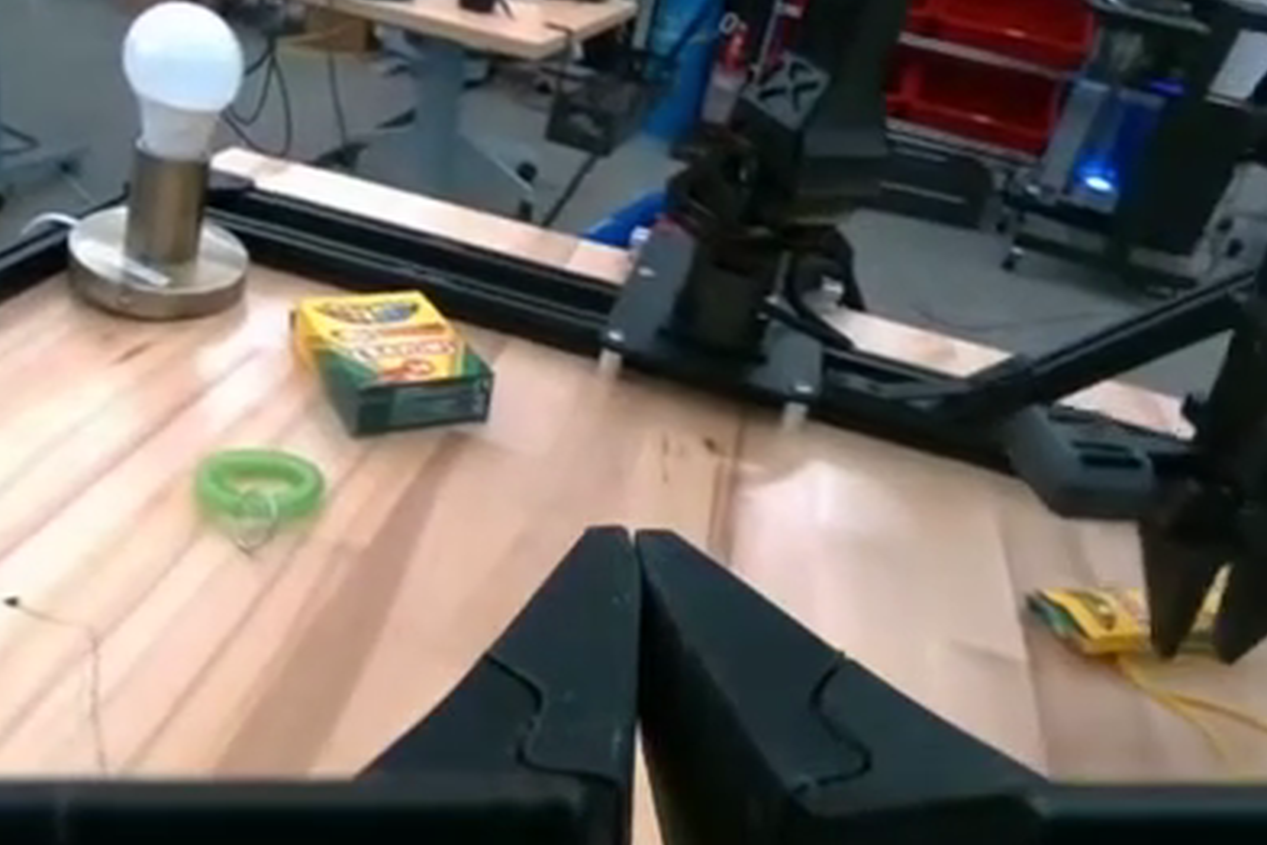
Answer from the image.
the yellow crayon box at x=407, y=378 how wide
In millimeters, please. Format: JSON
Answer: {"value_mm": 79}
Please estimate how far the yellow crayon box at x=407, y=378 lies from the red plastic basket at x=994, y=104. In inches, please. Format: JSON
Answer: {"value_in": 169.3}
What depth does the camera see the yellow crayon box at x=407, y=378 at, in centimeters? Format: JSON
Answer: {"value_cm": 49.9}
